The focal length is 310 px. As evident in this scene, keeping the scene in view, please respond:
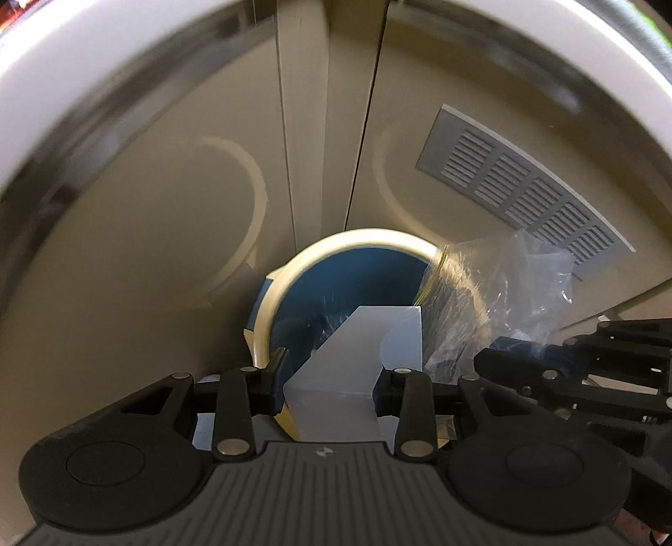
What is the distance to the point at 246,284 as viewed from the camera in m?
0.37

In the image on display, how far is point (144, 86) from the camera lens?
10.5 cm

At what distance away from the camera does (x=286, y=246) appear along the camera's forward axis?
0.43 metres

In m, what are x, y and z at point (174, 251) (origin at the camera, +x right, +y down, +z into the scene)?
(-0.113, -0.024, 0.206)

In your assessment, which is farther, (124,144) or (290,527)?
(124,144)

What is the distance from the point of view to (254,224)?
1.008 feet

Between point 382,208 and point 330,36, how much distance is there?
0.23 metres

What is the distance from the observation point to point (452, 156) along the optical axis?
0.26m

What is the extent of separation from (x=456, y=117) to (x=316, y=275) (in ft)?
0.88

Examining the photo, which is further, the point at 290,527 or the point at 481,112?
the point at 481,112

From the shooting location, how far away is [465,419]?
0.248 feet

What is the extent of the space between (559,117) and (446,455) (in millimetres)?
242

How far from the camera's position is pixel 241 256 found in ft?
1.04

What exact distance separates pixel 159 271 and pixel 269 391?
14.9 centimetres

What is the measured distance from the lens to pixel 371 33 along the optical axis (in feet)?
0.63

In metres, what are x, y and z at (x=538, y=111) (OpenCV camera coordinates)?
(0.158, -0.131, 0.170)

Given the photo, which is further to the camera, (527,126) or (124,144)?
(527,126)

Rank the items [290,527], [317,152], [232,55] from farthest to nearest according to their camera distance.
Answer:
1. [317,152]
2. [232,55]
3. [290,527]

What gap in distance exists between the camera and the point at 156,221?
17.2 centimetres

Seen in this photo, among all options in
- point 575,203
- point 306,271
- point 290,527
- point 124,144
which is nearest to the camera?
point 290,527

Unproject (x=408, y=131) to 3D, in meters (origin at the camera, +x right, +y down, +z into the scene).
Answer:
(0.075, -0.147, 0.268)

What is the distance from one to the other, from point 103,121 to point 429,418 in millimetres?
166

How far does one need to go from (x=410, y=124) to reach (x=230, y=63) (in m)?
0.18
